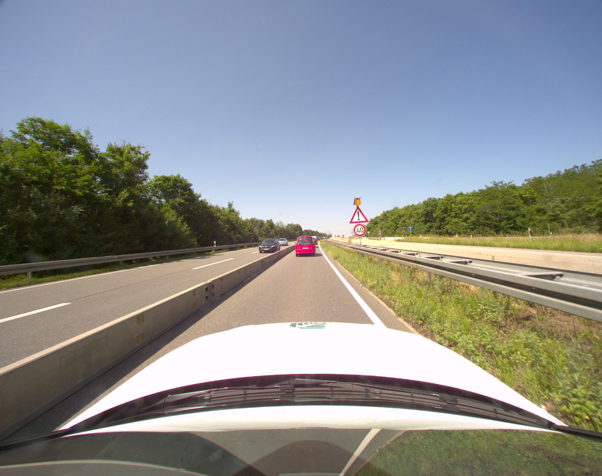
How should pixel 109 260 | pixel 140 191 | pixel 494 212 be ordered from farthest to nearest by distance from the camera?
1. pixel 494 212
2. pixel 140 191
3. pixel 109 260

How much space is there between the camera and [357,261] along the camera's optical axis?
10531 millimetres

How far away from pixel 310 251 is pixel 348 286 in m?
11.0

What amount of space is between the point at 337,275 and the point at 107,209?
46.5 feet

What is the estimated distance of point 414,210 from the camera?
64737 mm

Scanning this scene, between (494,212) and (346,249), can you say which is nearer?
(346,249)

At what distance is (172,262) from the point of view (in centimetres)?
1576

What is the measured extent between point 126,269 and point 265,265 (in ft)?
25.2

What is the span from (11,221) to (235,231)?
27.7 m

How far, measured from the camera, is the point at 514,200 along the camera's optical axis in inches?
1557

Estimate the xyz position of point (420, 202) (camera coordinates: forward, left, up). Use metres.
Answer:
(68.05, -34.97, 10.23)

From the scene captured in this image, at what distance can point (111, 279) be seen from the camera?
30.1ft

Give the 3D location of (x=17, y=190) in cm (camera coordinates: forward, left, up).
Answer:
(1069, 1368, 216)

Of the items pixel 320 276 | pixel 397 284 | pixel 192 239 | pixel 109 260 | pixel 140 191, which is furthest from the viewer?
pixel 192 239

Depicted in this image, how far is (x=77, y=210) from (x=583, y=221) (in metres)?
63.9

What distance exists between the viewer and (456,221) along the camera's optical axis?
151ft

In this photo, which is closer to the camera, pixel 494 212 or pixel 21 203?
pixel 21 203

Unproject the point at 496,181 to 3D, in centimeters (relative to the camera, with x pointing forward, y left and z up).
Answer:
(3969, -3364, 951)

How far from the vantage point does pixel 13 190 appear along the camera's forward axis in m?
10.0

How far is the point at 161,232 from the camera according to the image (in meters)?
18.6

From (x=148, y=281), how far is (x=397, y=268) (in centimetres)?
881

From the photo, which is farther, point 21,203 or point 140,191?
point 140,191

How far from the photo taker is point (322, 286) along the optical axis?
698cm
